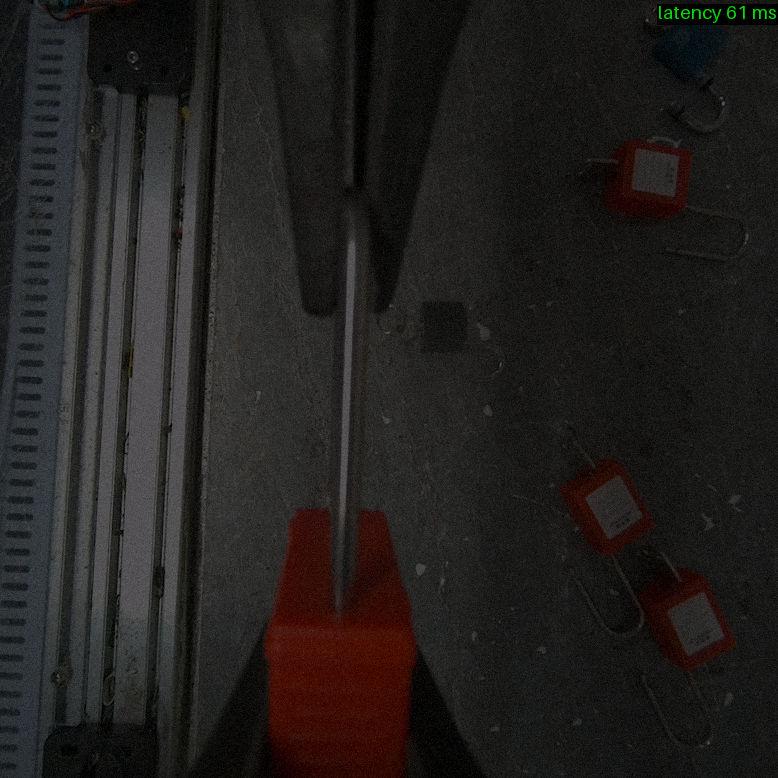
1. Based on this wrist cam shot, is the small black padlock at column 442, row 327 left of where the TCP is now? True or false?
false
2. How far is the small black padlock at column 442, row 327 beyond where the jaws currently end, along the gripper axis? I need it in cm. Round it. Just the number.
22
